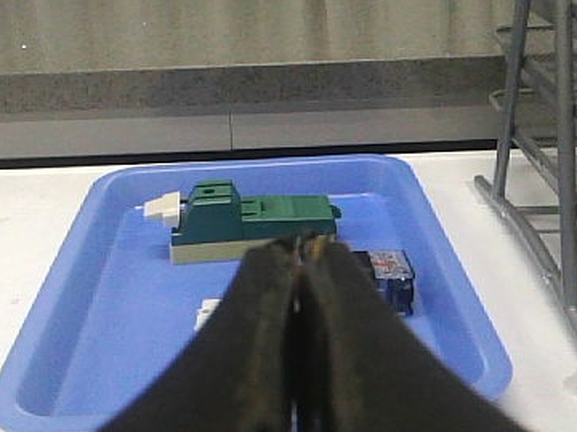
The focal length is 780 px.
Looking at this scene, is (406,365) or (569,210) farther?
(569,210)

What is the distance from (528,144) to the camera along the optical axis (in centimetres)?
57.5

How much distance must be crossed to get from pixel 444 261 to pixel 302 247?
401 mm

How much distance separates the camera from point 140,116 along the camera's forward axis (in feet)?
2.46

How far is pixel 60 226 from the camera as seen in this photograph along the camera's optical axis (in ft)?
2.12

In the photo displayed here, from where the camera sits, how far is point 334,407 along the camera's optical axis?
0.08 metres

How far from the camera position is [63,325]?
0.48 meters

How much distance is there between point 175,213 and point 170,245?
0.04 m

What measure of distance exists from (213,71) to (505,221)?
0.971 feet

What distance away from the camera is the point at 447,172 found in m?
0.71

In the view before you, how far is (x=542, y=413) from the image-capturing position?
0.42 meters

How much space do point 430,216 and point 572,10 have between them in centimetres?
18.3

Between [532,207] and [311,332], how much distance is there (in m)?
0.54

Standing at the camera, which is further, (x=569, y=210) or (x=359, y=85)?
(x=359, y=85)

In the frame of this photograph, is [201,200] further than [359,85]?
No

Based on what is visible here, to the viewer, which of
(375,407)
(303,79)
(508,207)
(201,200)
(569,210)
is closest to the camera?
(375,407)

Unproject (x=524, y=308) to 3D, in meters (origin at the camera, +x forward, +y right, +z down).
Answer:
(0.513, 0.151, 0.058)

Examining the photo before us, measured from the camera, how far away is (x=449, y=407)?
0.07 meters

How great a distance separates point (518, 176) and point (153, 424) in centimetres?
62.7

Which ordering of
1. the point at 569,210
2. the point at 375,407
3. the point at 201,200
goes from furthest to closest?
the point at 201,200, the point at 569,210, the point at 375,407

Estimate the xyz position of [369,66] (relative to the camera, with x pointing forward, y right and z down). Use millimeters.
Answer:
(723, 76, -140)

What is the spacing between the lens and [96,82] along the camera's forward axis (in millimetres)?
728

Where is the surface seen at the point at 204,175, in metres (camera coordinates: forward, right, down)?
(0.665, -0.071, -0.034)
